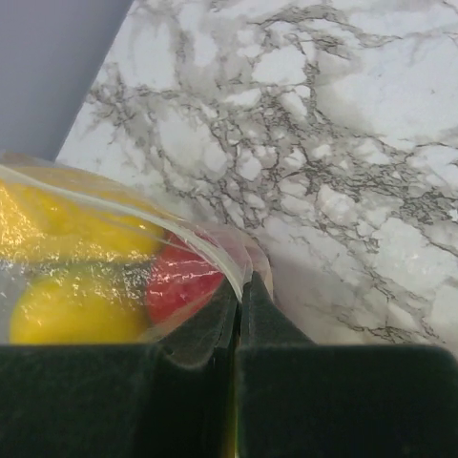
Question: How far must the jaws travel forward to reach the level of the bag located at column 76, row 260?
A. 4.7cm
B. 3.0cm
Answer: B.

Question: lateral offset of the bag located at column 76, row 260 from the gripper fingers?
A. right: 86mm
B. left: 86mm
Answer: B.

